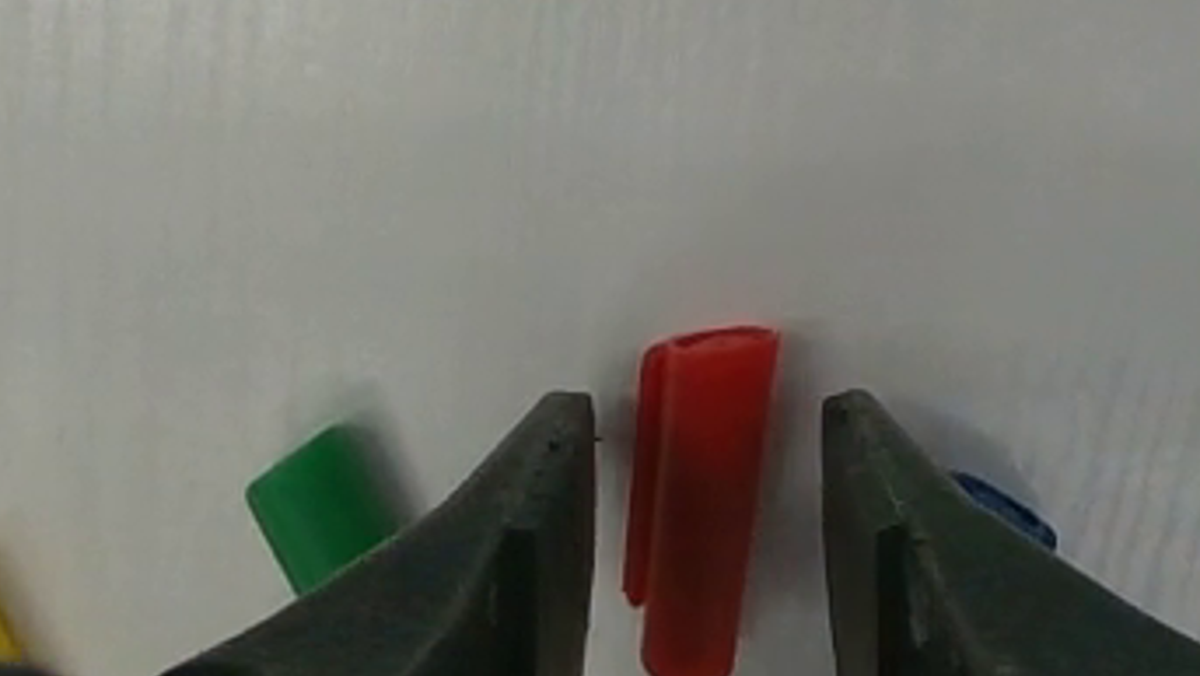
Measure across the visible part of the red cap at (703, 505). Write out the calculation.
Physical size ≈ 1.4 cm
Edges: (632, 499), (758, 511)
Size in the image = √((758 - 632)² + (511 - 499)²) = 127 px
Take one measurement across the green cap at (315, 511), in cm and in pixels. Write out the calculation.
Physical size ≈ 1.4 cm
Edges: (266, 540), (378, 475)
Size in the image = √((378 - 266)² + (540 - 475)²) = 129 px
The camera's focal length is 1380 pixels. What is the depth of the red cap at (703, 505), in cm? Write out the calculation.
Distance from the camera = focal length × physical size / size in the image = 1380 × 1.4 / 127 = 15.2 cm
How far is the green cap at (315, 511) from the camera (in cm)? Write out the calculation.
Distance from the camera = focal length × physical size / size in the image = 1380 × 1.4 / 129 = 15.0 cm
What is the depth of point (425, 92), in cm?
14.8
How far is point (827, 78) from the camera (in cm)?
14.5
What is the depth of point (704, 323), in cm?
15.3
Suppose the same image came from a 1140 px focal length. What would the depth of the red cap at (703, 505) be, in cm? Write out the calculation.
Distance from the camera = focal length × physical size / size in the image = 1140 × 1.4 / 127 = 12.6 cm
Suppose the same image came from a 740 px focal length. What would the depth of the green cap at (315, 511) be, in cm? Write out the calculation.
Distance from the camera = focal length × physical size / size in the image = 740 × 1.4 / 129 = 8.0 cm
